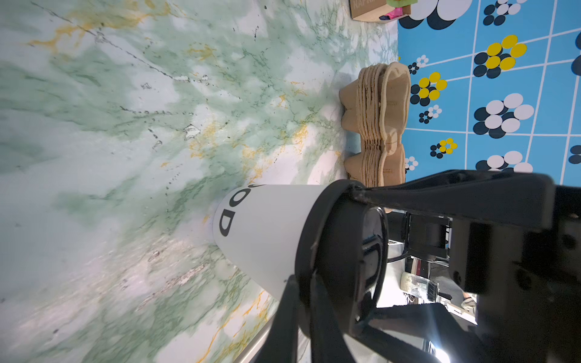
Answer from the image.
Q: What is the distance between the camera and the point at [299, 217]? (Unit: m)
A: Approx. 0.110m.
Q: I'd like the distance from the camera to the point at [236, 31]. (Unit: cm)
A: Approx. 18.0cm.
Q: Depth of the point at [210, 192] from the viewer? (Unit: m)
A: Approx. 0.167m.
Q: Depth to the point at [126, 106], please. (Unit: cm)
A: Approx. 12.3cm.
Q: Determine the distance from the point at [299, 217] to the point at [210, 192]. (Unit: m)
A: Approx. 0.094m.
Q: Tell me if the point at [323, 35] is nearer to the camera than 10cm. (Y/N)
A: N.
